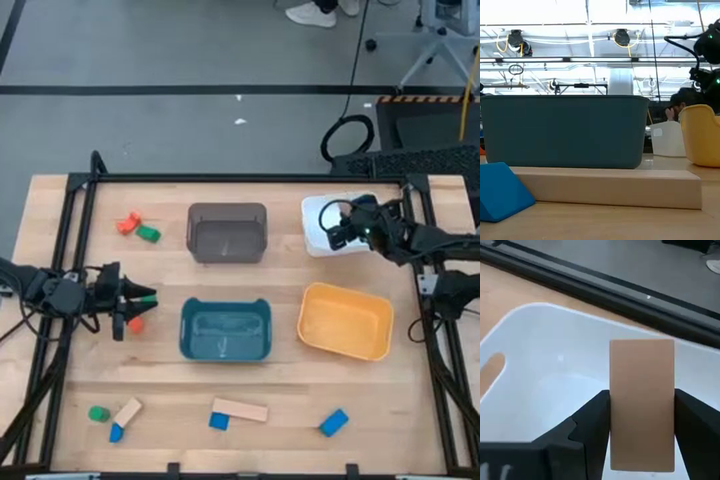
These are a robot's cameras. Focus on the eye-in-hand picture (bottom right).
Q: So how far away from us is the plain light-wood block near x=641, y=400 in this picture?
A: 10 centimetres
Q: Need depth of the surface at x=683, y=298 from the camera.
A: 149 centimetres
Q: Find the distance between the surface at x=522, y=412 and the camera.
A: 19 centimetres
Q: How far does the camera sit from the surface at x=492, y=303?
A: 28 centimetres
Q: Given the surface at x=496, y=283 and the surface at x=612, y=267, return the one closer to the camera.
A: the surface at x=496, y=283
